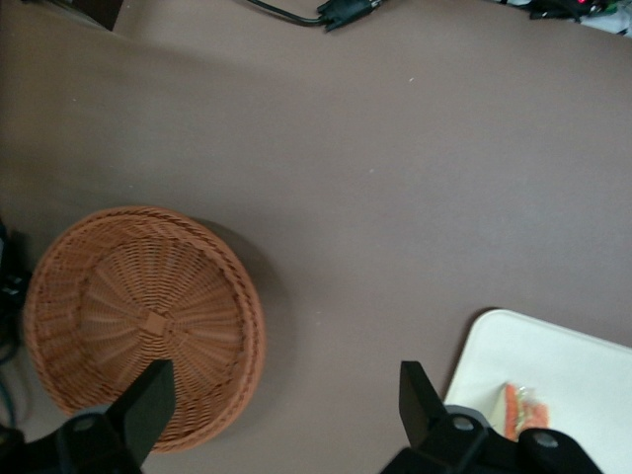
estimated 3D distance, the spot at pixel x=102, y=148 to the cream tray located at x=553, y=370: 0.61 meters
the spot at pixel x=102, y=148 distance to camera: 0.48 meters
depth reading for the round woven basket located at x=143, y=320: 0.48 meters
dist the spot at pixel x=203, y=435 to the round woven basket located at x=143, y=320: 0.16 meters
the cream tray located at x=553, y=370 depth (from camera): 0.45 meters
